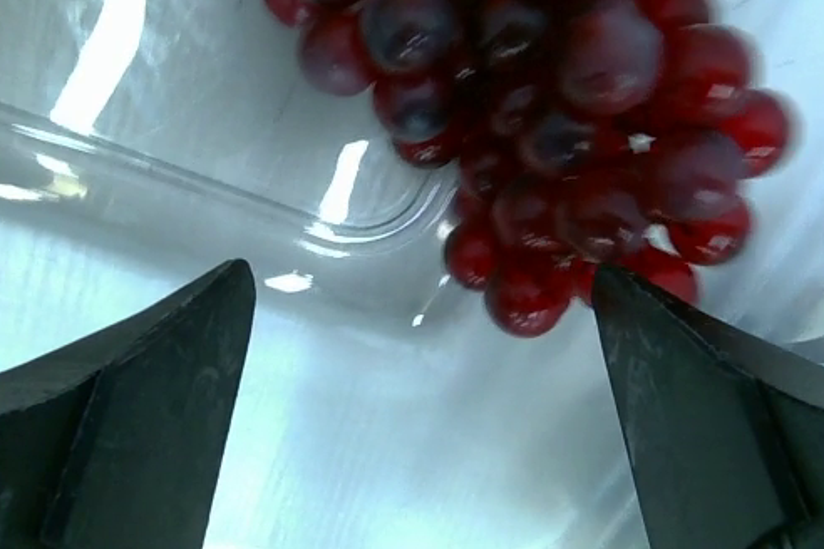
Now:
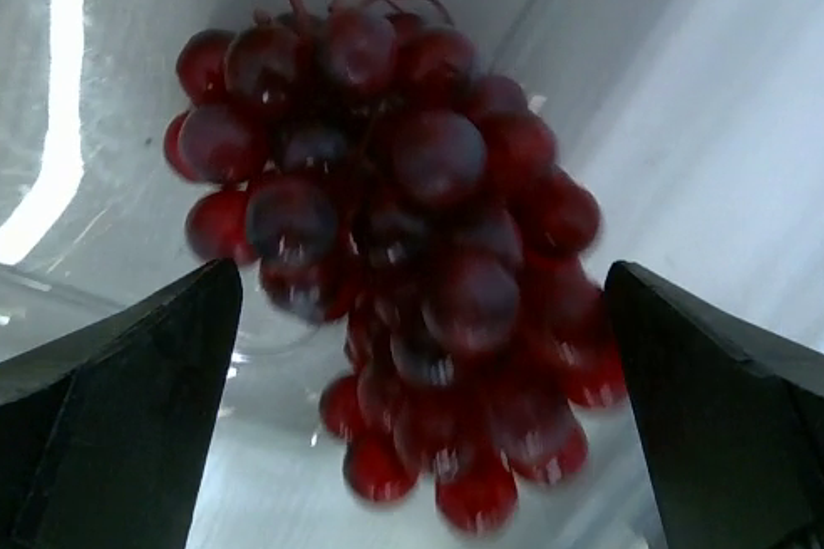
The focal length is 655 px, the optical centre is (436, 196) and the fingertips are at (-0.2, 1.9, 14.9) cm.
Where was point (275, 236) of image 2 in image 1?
[395, 34]
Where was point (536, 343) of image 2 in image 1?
[678, 102]
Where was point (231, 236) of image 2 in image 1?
[346, 54]
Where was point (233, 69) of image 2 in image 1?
out of view
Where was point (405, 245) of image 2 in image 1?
[524, 38]
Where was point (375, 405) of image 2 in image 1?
[513, 225]
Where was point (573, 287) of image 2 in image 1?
[712, 32]
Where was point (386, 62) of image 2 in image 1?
out of view
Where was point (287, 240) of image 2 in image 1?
[407, 35]
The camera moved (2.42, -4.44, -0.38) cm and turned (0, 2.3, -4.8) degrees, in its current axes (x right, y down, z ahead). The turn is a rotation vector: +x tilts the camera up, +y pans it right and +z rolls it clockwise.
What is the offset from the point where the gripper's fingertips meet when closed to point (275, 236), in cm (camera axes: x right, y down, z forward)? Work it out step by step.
Match in image 1: (395, 34)
Lens distortion: small
With the camera's turn undone = (395, 34) rotated by (0, -2.3, 4.8) degrees = (382, 30)
Shift in y = 30 - 236 = -206 px
Pixels from centre = 30 - 196 = -166 px
Depth = (focal length × move down - pixels from centre × move ahead) / shift = (655 × (-4.44) - (-166) × (-0.38)) / (-206) = (-2908.2 - 63.08) / (-206) = -2971.28 / (-206) = 14.4 cm
Right of the camera = (x - centre x) × depth / focal length = (275 - 436) × 14.4 / 655 = -3.5 cm
Down from the camera = (y - centre y) × depth / focal length = (236 - 196) × 14.4 / 655 = 0.9 cm
Offset = (right, down, depth) - fingertips = (-3.5, 0.9, 14.4) - (-0.2, 1.9, 14.9) = (-3.3, -1.0, -0.5) cm
Between the fingers? maybe
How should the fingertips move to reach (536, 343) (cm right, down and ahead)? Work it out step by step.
Match in image 1: (678, 102)
Lens distortion: small
With the camera's turn undone = (678, 102) rotated by (0, -2.3, 4.8) degrees = (655, 123)
Shift in y = 123 - 343 = -220 px
Pixels from centre = 123 - 196 = -73 px
Depth = (focal length × move down - pixels from centre × move ahead) / shift = (655 × (-4.44) - (-73) × (-0.38)) / (-220) = (-2908.2 - 27.74) / (-220) = -2935.94 / (-220) = 13.3 cm
Right of the camera = (x - centre x) × depth / focal length = (536 - 436) × 13.3 / 655 = 2.0 cm
Down from the camera = (y - centre y) × depth / focal length = (343 - 196) × 13.3 / 655 = 3.0 cm
Offset = (right, down, depth) - fingertips = (2.0, 3.0, 13.3) - (-0.2, 1.9, 14.9) = (2.2, 1.1, -1.6) cm
Between the fingers? maybe
